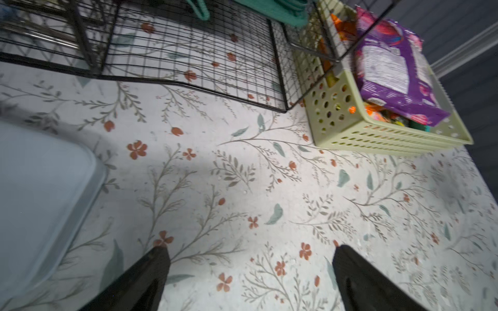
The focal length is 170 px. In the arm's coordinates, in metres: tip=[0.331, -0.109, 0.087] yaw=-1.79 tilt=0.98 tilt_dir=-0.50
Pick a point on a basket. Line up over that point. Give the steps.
Basket: at (343, 126)
Going straight down, the gripper lands at: (217, 251)
Gap right in the image ≈ 0.133 m
Gap up in the image ≈ 0.126 m
Image right, in the arm's axes = (cos(yaw), sin(yaw)) = (cos(-1.79), sin(-1.79)) = (-0.217, -0.976)
Image up, in the arm's axes = (-sin(yaw), cos(yaw)) = (0.976, -0.217)
Move = gap right × image right + gap up × image up = 0.133 × (-0.217, -0.976) + 0.126 × (0.976, -0.217) = (0.094, -0.157) m
New position = tip + move = (0.331, -0.109) + (0.094, -0.157) = (0.425, -0.266) m
Distance to move = √(0.094² + (-0.157)²) = 0.183 m
Already lined up (within 0.02 m)? 0.183 ≥ 0.02, so no
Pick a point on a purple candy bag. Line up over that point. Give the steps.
Purple candy bag: at (393, 77)
Going straight down, the gripper lands at: (217, 251)
Gap right in the image ≈ 0.189 m
Gap up in the image ≈ 0.185 m
Image right, in the arm's axes = (cos(yaw), sin(yaw)) = (cos(-1.79), sin(-1.79)) = (-0.217, -0.976)
Image up, in the arm's axes = (-sin(yaw), cos(yaw)) = (0.976, -0.217)
Move = gap right × image right + gap up × image up = 0.189 × (-0.217, -0.976) + 0.185 × (0.976, -0.217) = (0.140, -0.225) m
New position = tip + move = (0.331, -0.109) + (0.140, -0.225) = (0.471, -0.334) m
Distance to move = √(0.140² + (-0.225)²) = 0.265 m
Already lined up (within 0.02 m)? 0.265 ≥ 0.02, so no
